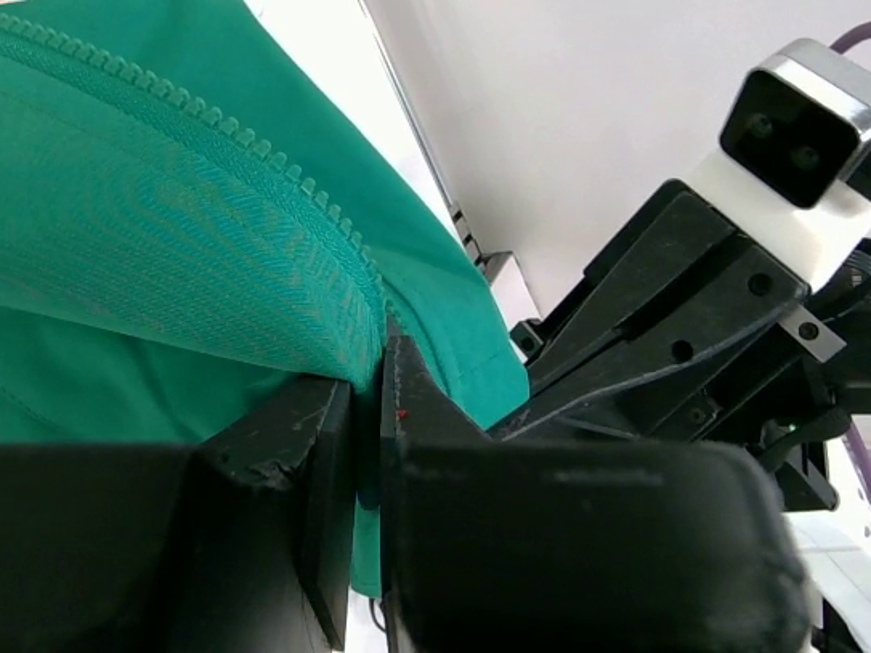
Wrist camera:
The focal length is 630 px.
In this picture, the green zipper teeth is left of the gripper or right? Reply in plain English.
Looks like left.
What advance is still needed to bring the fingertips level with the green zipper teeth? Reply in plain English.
Around 0.3 inches forward.
